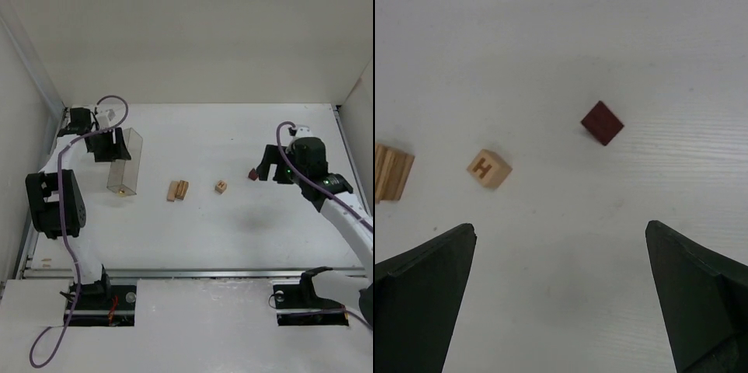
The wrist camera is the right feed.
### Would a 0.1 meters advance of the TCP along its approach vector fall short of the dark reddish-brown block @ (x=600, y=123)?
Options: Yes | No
Yes

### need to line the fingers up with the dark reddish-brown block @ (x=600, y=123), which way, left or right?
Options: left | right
right

